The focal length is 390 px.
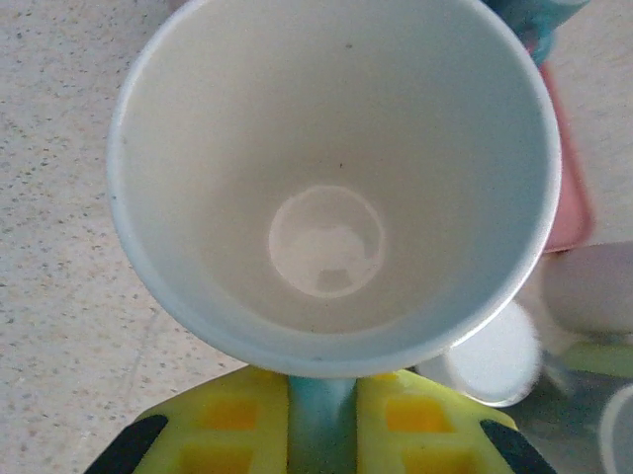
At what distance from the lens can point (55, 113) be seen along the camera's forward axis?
294 millimetres

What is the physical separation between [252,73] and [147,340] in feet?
0.78

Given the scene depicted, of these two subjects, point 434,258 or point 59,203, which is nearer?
point 434,258

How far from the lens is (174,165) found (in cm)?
9.0

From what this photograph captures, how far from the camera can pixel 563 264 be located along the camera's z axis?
0.35 metres

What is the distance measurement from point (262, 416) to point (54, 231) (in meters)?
0.28

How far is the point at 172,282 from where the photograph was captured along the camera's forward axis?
0.07 m

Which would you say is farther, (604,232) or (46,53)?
(604,232)

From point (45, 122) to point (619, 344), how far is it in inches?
19.77

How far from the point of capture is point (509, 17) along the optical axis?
32.7 cm

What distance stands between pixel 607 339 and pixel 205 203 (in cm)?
39.0

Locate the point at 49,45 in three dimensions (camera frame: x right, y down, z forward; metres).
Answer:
(-0.213, -0.152, 0.304)

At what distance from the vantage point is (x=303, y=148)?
0.422 feet

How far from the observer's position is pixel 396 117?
0.11 m

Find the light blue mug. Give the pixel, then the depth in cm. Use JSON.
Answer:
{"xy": [327, 197], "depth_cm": 15.2}

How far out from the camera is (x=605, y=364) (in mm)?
311

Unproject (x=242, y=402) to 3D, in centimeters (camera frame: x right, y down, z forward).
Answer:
(-1.3, 3.0, 6.9)
